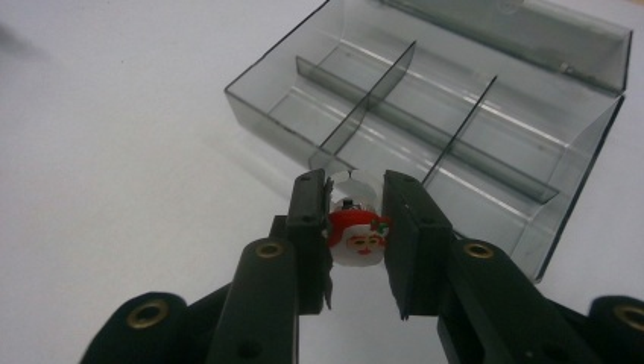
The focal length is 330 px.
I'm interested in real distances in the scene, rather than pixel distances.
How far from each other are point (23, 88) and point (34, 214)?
0.12m

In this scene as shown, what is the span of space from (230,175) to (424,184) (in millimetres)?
123

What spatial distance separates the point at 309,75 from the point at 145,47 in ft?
0.49

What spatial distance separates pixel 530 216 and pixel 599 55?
15.8 centimetres

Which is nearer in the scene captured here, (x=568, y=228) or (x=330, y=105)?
(x=568, y=228)

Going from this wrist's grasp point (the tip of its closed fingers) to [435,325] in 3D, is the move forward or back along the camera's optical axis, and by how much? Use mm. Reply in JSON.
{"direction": "forward", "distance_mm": 55}

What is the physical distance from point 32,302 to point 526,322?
239 millimetres

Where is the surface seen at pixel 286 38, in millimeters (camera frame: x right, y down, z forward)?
(-22, -92, 211)

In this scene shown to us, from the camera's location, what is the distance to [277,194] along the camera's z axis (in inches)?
8.14

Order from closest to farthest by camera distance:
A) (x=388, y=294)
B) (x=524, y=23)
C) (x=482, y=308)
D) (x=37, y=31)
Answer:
(x=482, y=308), (x=388, y=294), (x=524, y=23), (x=37, y=31)

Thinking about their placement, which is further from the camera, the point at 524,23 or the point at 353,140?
the point at 524,23

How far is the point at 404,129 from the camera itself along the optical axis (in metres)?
0.22

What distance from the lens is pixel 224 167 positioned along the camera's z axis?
0.22 metres

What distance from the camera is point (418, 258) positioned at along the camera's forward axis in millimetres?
74

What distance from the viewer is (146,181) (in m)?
0.22

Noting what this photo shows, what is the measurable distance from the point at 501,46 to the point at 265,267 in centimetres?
20.6

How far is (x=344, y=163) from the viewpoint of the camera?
0.17 metres

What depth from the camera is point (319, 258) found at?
3.06 inches

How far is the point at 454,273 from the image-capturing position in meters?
0.07

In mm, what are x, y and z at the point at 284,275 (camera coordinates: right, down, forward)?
(-7, 18, 63)

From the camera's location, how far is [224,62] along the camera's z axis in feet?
0.87

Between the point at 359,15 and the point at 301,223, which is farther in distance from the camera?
the point at 359,15

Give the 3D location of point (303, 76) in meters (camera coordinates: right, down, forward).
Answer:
(-0.013, -0.077, 0.241)

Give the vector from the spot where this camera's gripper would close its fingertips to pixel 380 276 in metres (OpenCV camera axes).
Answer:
(0.023, 0.046, 0.068)

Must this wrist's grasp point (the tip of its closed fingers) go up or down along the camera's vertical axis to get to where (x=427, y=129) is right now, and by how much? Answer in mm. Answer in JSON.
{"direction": "up", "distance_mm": 41}

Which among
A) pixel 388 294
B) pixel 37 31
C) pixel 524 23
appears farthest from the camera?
pixel 37 31

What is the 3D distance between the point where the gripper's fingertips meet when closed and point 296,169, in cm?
10.7
